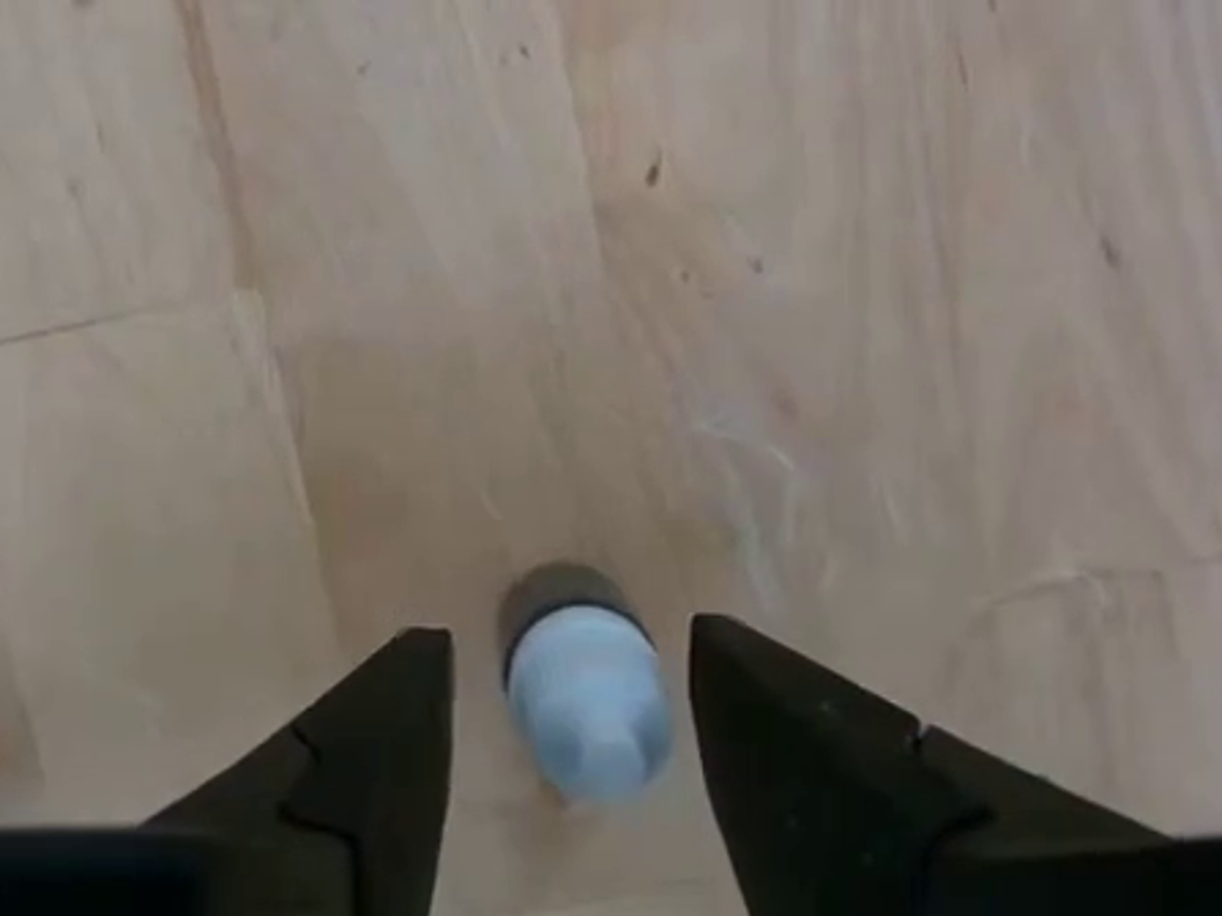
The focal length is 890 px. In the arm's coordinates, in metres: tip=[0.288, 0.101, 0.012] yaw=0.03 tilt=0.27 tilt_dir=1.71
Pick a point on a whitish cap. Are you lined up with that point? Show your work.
Whitish cap: pixel (586, 695)
Where the gripper would land: (572, 647)
Error right in the picture ≈ 0.000 m
Error up in the picture ≈ 0.000 m
Picture right, in the arm's axes = (cos(yaw), sin(yaw)) = (cos(0.03), sin(0.03)) = (1.000, 0.030)
Picture up, in the arm's axes = (-sin(yaw), cos(yaw)) = (-0.030, 1.000)
Move = error right * picture right + error up * picture up = 0.000 * (1.000, 0.030) + 0.000 * (-0.030, 1.000) = (0.000, 0.000) m
Goal = tip + move = (0.288, 0.101) + (0.000, 0.000) = (0.288, 0.101) m
Distance to move = sqrt(0.000^2 + 0.000^2) = 0.000 m
Lined up (within 0.02 m)? 0.000 < 0.02, so yes
